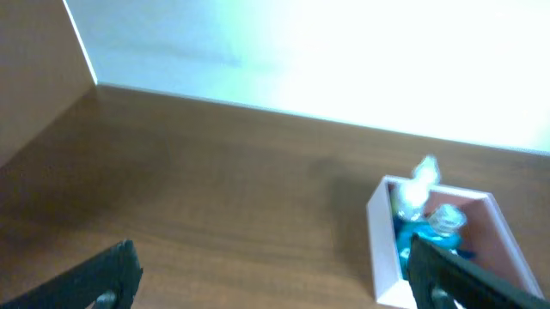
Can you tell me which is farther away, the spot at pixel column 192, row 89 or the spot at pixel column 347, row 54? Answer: spot at pixel column 192, row 89
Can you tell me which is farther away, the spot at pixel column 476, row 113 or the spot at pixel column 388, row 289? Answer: spot at pixel column 476, row 113
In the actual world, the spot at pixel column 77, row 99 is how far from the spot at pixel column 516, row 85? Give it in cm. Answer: 105.7
